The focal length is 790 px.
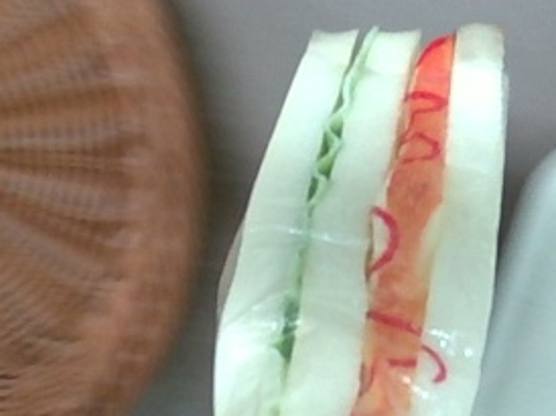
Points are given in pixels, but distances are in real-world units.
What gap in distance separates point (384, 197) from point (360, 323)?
26 mm

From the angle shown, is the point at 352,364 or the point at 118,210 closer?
the point at 352,364

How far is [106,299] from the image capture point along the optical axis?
0.33 meters

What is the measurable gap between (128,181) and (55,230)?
4.0 centimetres

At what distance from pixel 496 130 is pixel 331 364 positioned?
5.9cm

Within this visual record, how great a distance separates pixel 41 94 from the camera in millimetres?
328

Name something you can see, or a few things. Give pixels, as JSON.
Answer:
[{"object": "clear-wrapped sandwich", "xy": [366, 295]}]

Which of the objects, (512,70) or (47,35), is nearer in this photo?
(512,70)

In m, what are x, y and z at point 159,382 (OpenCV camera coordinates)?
(-0.052, 0.078, 0.356)

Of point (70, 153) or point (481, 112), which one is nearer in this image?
point (481, 112)

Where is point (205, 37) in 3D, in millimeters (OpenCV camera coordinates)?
(-27, -67, 323)

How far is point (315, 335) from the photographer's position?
0.13m

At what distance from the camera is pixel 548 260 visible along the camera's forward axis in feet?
1.01

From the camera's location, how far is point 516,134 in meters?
0.30

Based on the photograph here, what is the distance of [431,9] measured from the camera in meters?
0.30

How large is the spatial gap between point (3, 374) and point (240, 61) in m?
0.17

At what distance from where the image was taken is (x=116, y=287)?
0.33 m

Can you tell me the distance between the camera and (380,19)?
1.009 ft
